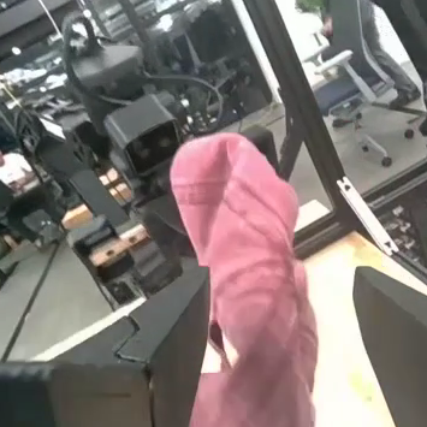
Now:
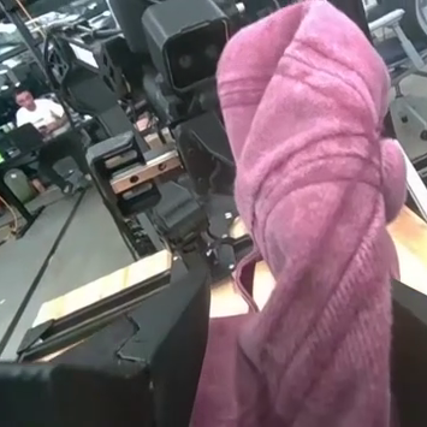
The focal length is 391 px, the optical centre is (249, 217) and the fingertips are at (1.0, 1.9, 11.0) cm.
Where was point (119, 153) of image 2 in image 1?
[96, 233]
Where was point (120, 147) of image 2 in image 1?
[97, 230]
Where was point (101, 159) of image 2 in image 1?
[81, 241]
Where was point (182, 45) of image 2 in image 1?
[139, 142]
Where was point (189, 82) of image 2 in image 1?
[149, 167]
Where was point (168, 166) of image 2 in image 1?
[138, 238]
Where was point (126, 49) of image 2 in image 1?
[93, 132]
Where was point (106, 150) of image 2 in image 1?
[85, 234]
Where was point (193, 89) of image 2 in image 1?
[152, 172]
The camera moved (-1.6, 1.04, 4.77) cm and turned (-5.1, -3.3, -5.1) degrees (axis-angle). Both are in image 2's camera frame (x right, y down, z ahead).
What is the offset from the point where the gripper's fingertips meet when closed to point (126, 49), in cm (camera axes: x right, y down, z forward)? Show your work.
In image 1: (93, 132)
Lens distortion: small
With the camera's turn undone = (93, 132) rotated by (5.1, 3.3, 5.1) degrees = (125, 84)
Shift in y = 84 - 49 = 35 px
Pixels from centre = 84 - 217 = -133 px
Depth = (focal length · move down - pixels from centre · move ahead) / shift = (391 · 1.04 - (-133) · 4.77) / 35 = (406.64 - (-634.41)) / 35 = 1041.05 / 35 = 29.7 cm
Right of the camera ≈ -9.4 cm
Down from the camera ≈ -12.9 cm
Offset = (right, down, depth) - fingertips = (-9.4, -12.9, 29.7) - (1.0, 1.9, 11.0) = (-10.4, -14.8, 18.7) cm
Between the fingers? no
